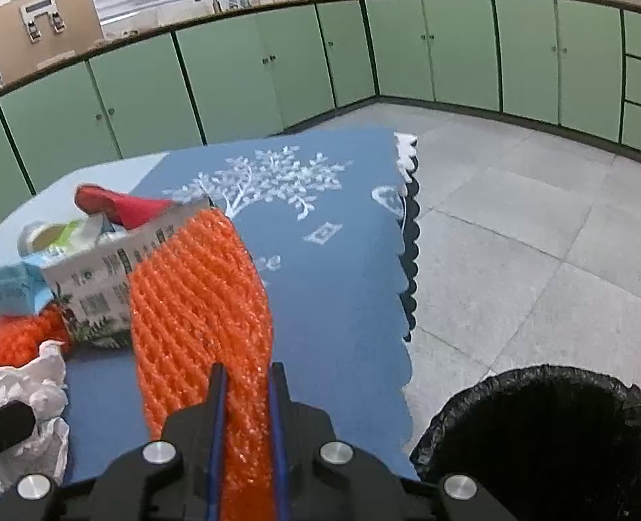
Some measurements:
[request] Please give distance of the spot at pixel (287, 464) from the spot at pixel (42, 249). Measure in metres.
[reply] 0.32 m
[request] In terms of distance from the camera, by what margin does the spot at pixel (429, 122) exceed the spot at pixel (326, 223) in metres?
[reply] Something like 1.85 m.
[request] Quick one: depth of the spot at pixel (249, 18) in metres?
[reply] 1.81 m from the camera.
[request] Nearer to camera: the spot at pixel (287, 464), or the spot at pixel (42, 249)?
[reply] Closer: the spot at pixel (287, 464)
